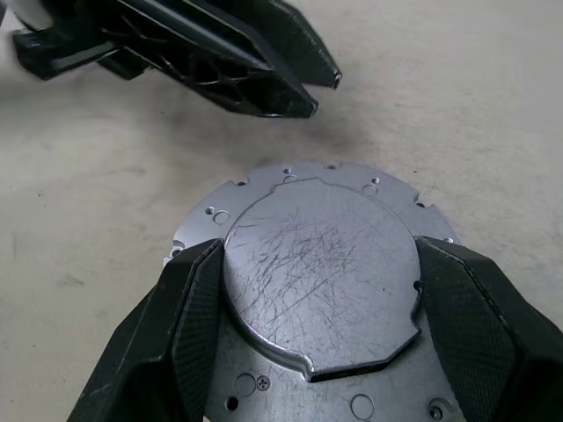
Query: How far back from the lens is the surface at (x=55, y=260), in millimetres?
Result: About 132 millimetres from the camera.
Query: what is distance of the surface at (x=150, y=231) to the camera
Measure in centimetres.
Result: Close to 13.9 centimetres.
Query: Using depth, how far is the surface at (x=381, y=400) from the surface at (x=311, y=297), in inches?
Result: I get 1.1 inches.
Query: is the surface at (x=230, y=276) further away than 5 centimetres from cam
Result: Yes.
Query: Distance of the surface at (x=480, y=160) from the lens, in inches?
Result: Roughly 6.2 inches from the viewpoint.
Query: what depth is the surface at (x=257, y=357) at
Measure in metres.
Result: The depth is 0.083 metres.
